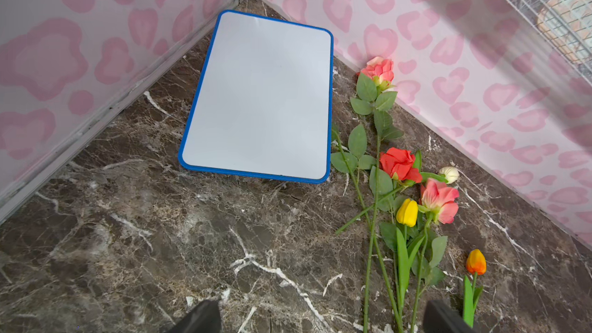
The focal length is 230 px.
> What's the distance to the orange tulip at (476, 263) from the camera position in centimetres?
Around 43.9 centimeters.
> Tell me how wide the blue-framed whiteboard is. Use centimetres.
Around 21.1 centimeters.
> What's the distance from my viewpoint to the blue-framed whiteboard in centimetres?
Around 35.2 centimeters.
